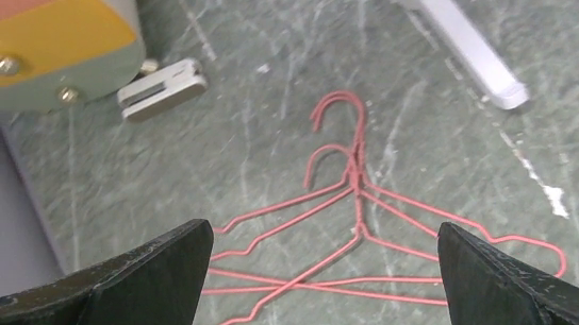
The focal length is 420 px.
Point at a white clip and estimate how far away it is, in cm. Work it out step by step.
Position in the image: (150, 96)
Edge pixels: (123, 107), (200, 72)
Apparent span = √((200 − 123)² + (107 − 72)²) = 85 px
Real span ≈ 10.2 cm
Depth = focal length × real span ÷ apparent span = 420 × 10.2 ÷ 85 = 50.4 cm
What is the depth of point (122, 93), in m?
0.490
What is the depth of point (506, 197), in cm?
43.6
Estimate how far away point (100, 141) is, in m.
0.513
